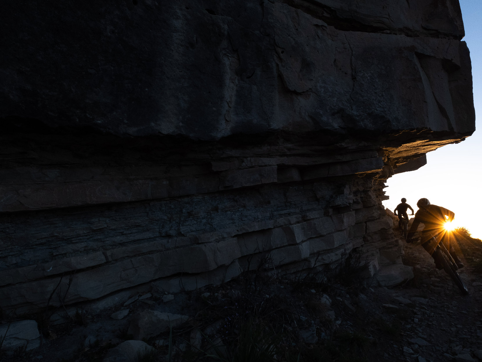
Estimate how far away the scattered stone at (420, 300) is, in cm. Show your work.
Edges: (410, 299), (427, 301)
Real size: about 28.1 cm
Size in the image = sqrt((427 - 410)^2 + (301 - 299)^2) = 17 px
Focal length: about 280 px
Distance from the camera = focal length * real size / size in the image = 280 * 28.1 / 17 = 462.8 cm
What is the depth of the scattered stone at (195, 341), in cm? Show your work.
Edges: (195, 328), (195, 351)
Real size: about 22.2 cm
Size in the image = 351 - 328 = 23 px
Distance from the camera = focal length * real size / size in the image = 280 * 22.2 / 23 = 270.3 cm
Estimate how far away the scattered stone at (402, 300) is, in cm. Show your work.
Edges: (393, 297), (410, 304)
Real size: about 29.6 cm
Size in the image = sqrt((410 - 393)^2 + (304 - 297)^2) = 18 px
Distance from the camera = focal length * real size / size in the image = 280 * 29.6 / 18 = 460.4 cm
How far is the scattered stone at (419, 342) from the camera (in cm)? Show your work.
Edges: (411, 338), (429, 345)
Real size: about 23.9 cm
Size in the image = sqrt((429 - 411)^2 + (345 - 338)^2) = 19 px
Distance from the camera = focal length * real size / size in the image = 280 * 23.9 / 19 = 352.2 cm
